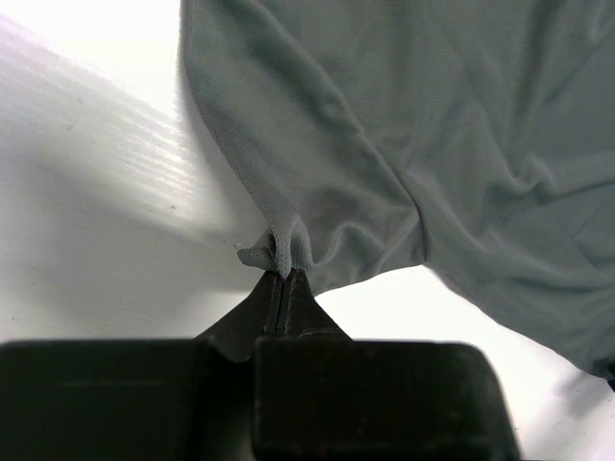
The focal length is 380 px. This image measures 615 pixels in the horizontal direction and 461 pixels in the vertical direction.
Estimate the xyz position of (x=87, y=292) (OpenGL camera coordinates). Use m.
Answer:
(-0.090, -0.025, -0.159)

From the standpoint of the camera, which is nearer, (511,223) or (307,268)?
(307,268)

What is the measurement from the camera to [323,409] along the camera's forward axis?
0.031 m

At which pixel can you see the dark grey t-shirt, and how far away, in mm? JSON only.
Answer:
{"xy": [404, 134], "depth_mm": 183}

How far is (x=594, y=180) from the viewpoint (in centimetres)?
24.5

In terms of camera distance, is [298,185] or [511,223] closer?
[298,185]

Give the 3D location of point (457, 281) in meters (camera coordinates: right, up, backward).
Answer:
(0.102, -0.031, -0.242)

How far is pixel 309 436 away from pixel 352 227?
0.516ft

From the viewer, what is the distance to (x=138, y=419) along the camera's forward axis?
3.1 centimetres

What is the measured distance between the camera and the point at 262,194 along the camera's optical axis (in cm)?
16.6

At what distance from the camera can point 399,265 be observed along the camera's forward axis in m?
0.216

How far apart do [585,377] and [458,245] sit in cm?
32.0

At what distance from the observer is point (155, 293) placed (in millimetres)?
171

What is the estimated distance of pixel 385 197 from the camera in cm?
19.1

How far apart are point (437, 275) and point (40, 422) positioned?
0.770 feet

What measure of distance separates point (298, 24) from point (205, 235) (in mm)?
95

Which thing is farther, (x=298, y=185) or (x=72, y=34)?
(x=298, y=185)

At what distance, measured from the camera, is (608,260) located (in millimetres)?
300
